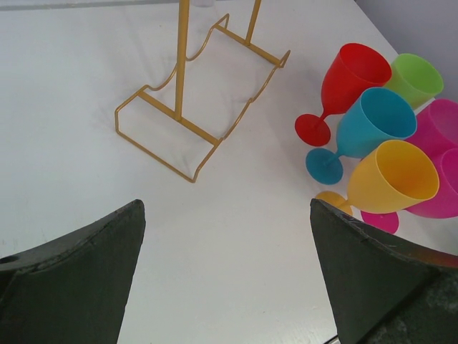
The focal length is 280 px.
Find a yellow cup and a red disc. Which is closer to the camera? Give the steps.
Yellow cup: at (396, 177), depth ≈ 37.5 cm
Red disc: at (315, 135), depth ≈ 53.4 cm
Depths: 37.5 < 53.4
Closer: yellow cup
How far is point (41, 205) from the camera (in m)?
0.369
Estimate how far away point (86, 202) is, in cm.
38.4
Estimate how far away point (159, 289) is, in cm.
35.8
